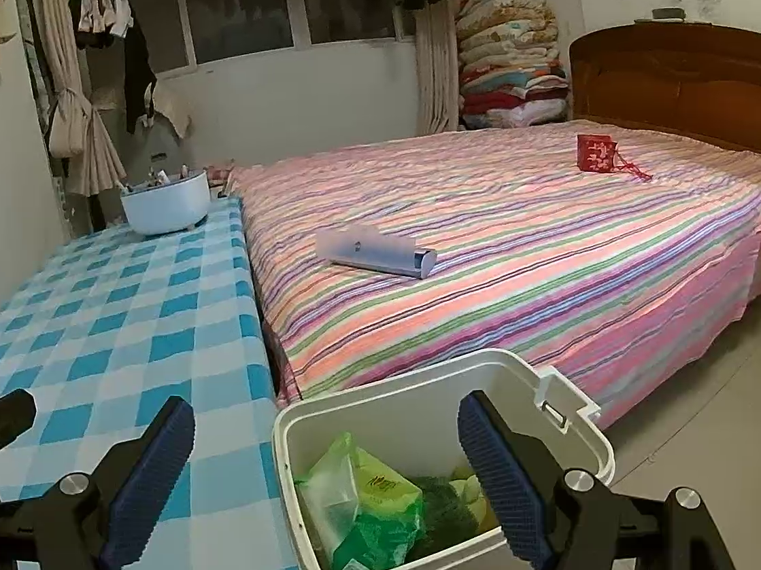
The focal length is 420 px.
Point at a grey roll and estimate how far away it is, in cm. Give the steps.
Position in the image: (375, 251)
Opposite edges: (315, 237), (436, 261)
Span in the image = √((436 − 315)² + (261 − 237)²) = 123 px
Physical span ≈ 16.3 cm
Distance from the camera = focal length × physical span / span in the image = 420 × 16.3 / 123 = 55.7 cm
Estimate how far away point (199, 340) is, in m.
0.464
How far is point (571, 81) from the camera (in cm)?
207.0
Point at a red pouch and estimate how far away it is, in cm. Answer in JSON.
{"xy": [599, 154], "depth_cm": 87.9}
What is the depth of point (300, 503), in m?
0.261
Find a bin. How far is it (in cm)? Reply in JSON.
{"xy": [415, 390], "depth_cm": 34.9}
